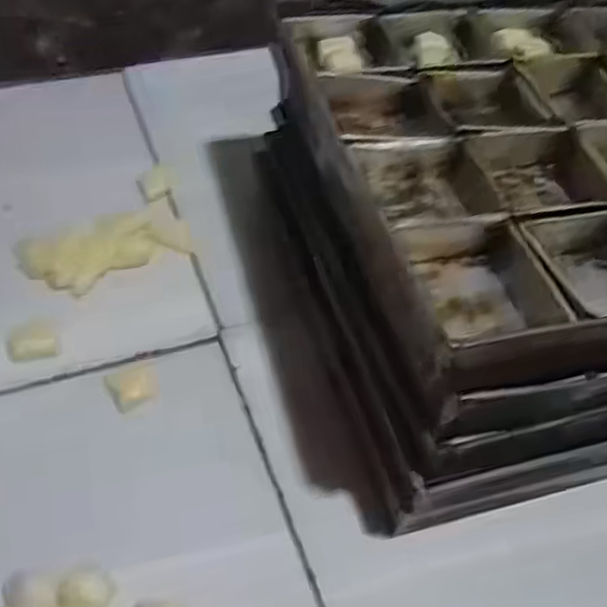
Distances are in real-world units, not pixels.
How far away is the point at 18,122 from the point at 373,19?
0.478 metres

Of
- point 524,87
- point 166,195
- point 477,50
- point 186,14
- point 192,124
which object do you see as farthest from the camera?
point 186,14

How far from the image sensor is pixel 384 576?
847 mm

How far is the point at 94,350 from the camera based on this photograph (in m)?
0.717

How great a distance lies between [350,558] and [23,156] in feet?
2.095

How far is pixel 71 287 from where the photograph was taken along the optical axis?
736 millimetres

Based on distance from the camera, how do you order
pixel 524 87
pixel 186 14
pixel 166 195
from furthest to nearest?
pixel 186 14
pixel 166 195
pixel 524 87

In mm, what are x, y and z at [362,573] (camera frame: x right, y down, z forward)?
(70, 320, 852)

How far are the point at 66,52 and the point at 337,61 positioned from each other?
811mm

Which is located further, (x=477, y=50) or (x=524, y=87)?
(x=477, y=50)

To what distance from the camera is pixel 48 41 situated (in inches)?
50.00

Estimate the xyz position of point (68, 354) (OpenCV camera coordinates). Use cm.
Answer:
(-23.9, 5.1, 70.9)

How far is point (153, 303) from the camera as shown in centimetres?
75.3

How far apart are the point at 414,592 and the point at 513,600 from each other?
11.1cm

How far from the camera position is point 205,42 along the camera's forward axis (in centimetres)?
138.8

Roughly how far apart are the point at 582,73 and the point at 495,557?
537 millimetres

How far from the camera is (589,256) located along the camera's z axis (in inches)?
22.37

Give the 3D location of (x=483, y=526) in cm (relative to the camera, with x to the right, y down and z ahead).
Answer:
(20.6, 25.4, 81.4)

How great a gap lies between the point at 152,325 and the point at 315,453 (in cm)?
22.3

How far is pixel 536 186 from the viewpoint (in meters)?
0.614

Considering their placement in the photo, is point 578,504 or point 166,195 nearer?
point 578,504

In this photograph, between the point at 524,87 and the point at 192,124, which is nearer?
the point at 524,87

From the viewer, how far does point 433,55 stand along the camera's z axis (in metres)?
0.695
